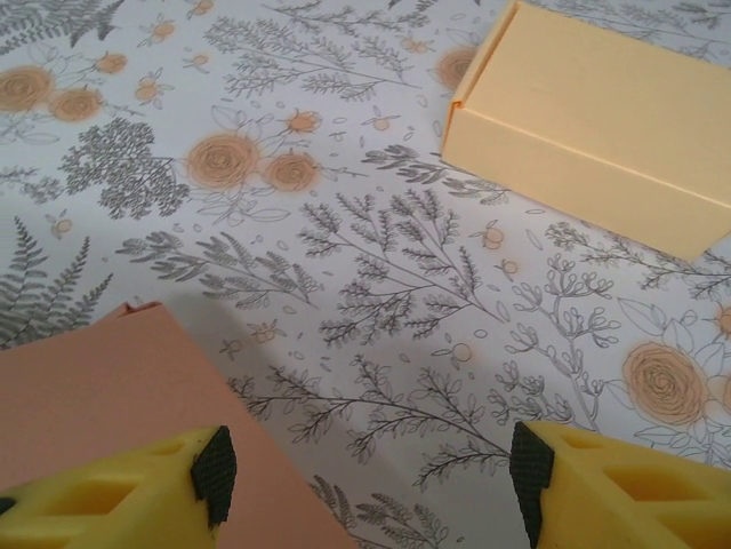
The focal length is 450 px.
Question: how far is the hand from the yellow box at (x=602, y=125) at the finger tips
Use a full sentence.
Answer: Measured from the fingertips, the yellow box at (x=602, y=125) is 20.9 cm away.

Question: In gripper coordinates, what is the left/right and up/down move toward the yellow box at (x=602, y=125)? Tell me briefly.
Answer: It's 11.9 cm right and 4.5 cm up.

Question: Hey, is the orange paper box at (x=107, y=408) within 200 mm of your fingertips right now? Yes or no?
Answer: yes

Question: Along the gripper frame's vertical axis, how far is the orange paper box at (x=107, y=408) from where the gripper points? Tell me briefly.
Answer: Move the gripper 3.4 cm down.

